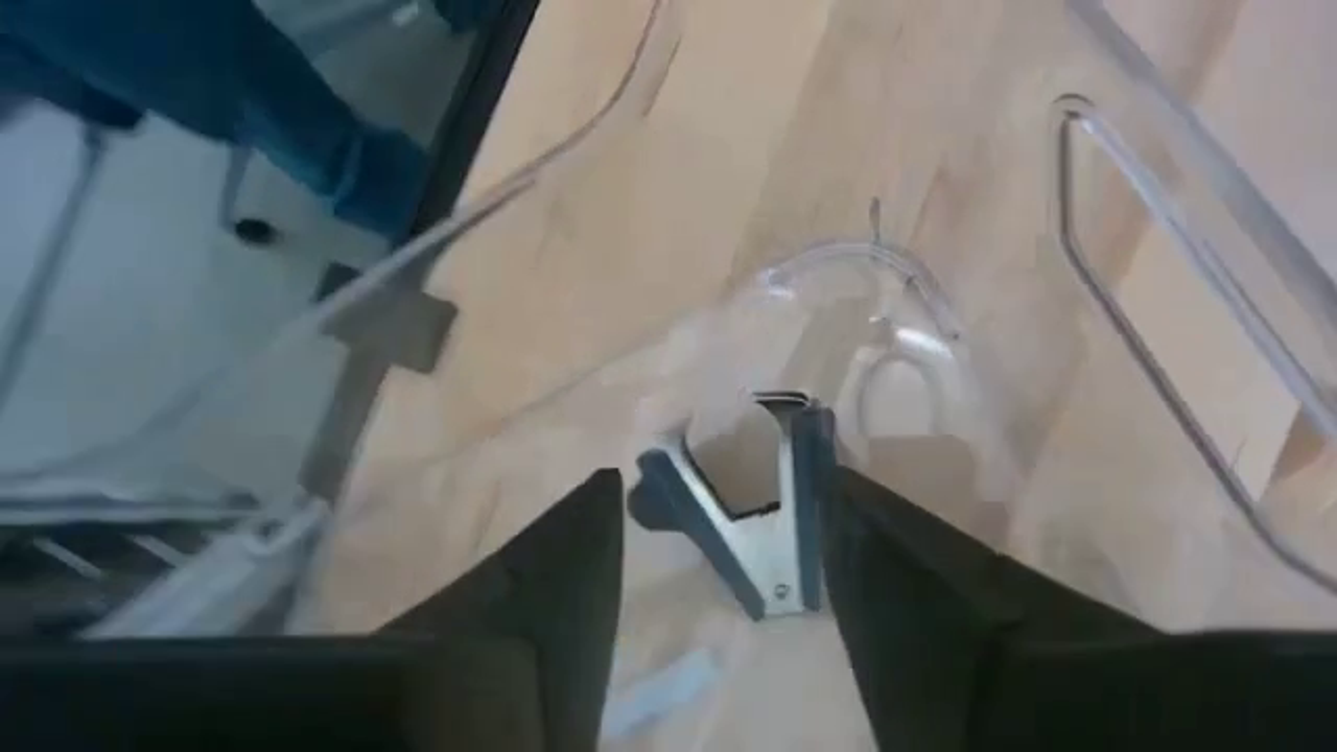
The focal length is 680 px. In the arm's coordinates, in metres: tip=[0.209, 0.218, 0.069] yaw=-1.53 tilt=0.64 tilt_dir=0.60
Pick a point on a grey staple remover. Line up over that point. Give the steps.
Grey staple remover: pixel (746, 529)
Spot straight below the gripper: (793, 497)
Gap right in the picture ≈ -0.012 m
Gap up in the picture ≈ -0.009 m
Picture right, in the arm's axes = (cos(yaw), sin(yaw)) = (cos(-1.53), sin(-1.53)) = (0.041, -0.999)
Picture up, in the arm's axes = (-sin(yaw), cos(yaw)) = (0.999, 0.041)
Move = gap right × picture right + gap up × picture up = -0.012 × (0.041, -0.999) + (-0.009) × (0.999, 0.041) = (-0.009, 0.012) m
Goal = tip + move = (0.209, 0.218) + (-0.009, 0.012) = (0.200, 0.230) m
Distance to move = √((-0.009)² + 0.012²) = 0.015 m
Lined up before the move (within 0.02 m)? 0.015 < 0.02, so yes
